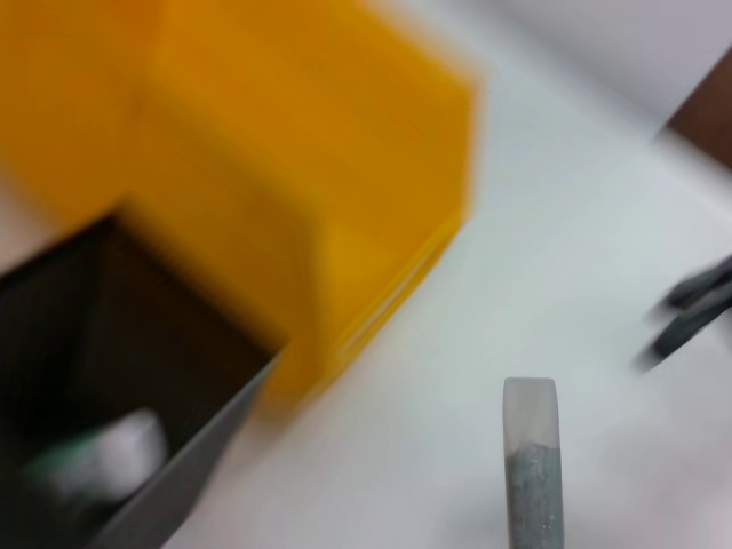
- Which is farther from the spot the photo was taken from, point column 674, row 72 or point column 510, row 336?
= point column 674, row 72
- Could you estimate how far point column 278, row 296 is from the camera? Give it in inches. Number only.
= 10.8
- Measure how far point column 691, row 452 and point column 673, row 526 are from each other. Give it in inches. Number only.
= 2.6
